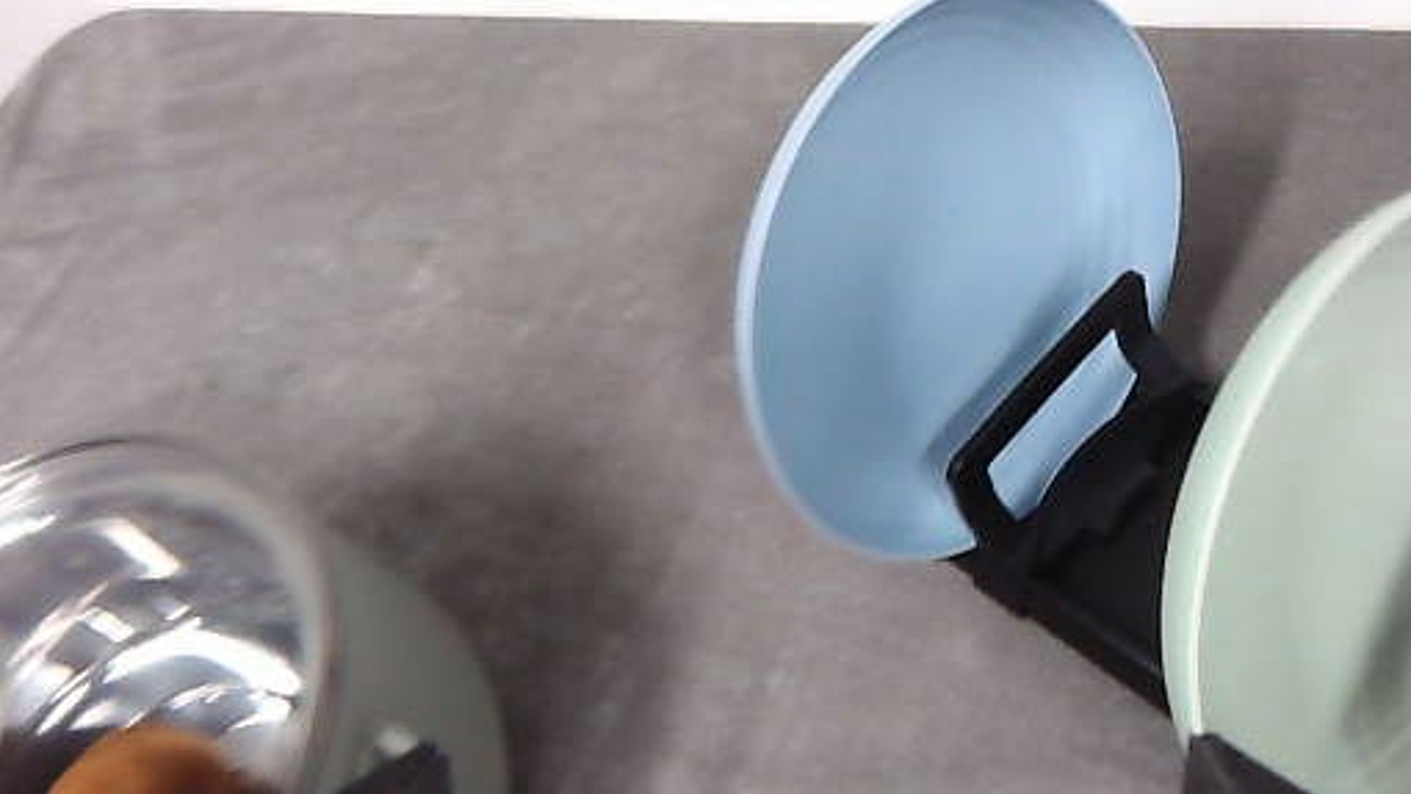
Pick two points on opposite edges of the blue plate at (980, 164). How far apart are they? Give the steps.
Actual size: about 19.3 cm
Opposite edges: (772, 467), (1127, 28)
Apparent size = sqrt((1127 - 772)^2 + (467 - 28)^2) = 565 px
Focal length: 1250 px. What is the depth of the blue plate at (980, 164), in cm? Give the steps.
Depth = focal length * actual size / apparent size = 1250 * 19.3 / 565 = 42.7 cm
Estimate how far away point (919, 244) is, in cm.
43.6
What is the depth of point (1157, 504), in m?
0.481
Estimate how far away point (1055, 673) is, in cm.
46.5
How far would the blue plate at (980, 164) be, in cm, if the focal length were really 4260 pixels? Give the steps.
Depth = focal length * actual size / apparent size = 4260 * 19.3 / 565 = 145.5 cm
